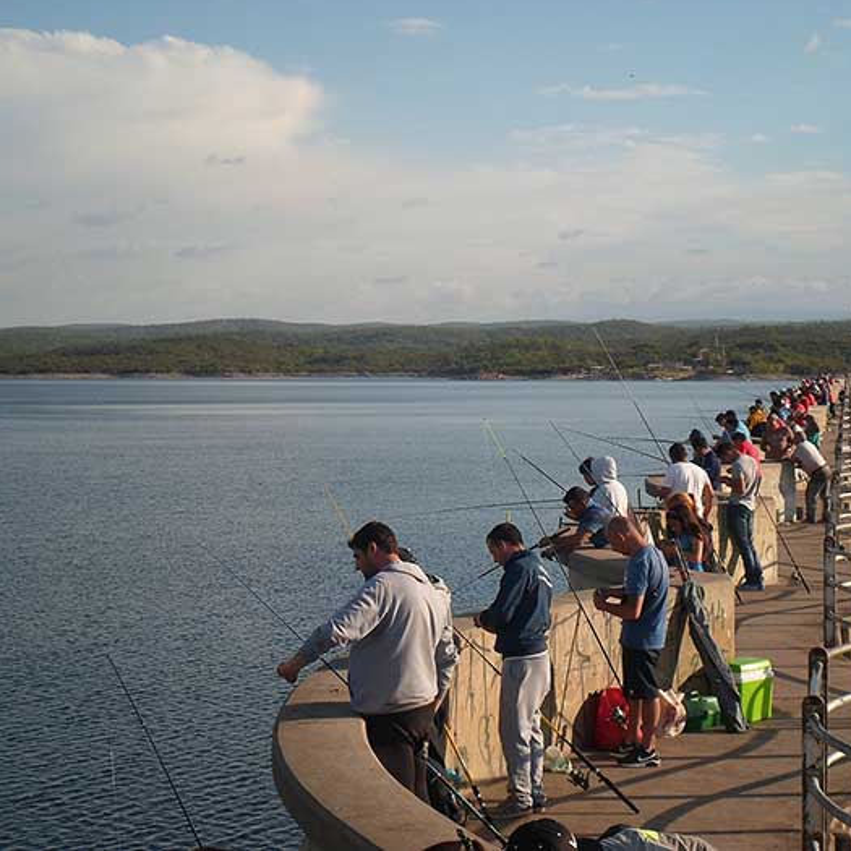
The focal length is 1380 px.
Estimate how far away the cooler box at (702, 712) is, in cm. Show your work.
Opposite edges: (697, 692), (697, 732)
Actual span ≈ 27.2 cm
Span in pixels = 732 − 692 = 40 px
Depth = focal length × actual span / span in pixels = 1380 × 27.2 / 40 = 938.4 cm
